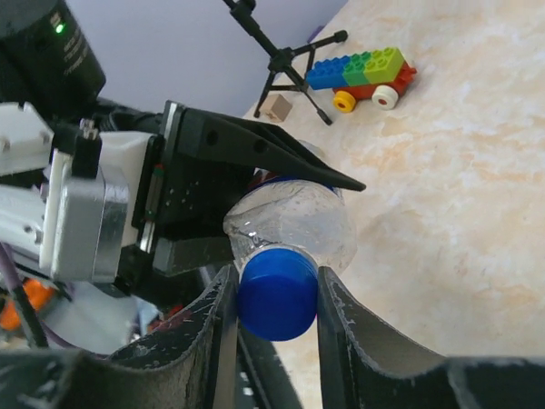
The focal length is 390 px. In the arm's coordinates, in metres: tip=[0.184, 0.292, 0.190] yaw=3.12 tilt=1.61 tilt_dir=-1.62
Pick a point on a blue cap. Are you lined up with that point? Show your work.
Blue cap: at (277, 294)
Going straight down, the gripper lands at: (281, 274)
Offset right in the picture ≈ 0.004 m
Offset up in the picture ≈ -0.014 m
Picture right, in the arm's axes = (cos(yaw), sin(yaw)) = (cos(3.12), sin(3.12)) = (-1.000, 0.022)
Picture up, in the arm's axes = (-sin(yaw), cos(yaw)) = (-0.022, -1.000)
Move = offset right * picture right + offset up * picture up = 0.004 * (-1.000, 0.022) + (-0.014) * (-0.022, -1.000) = (-0.004, 0.014) m
New position = tip + move = (0.184, 0.292) + (-0.004, 0.014) = (0.180, 0.306) m
Length of the move = sqrt((-0.004)^2 + 0.014^2) = 0.015 m
Lined up (within 0.02 m)? 0.015 < 0.02, so yes
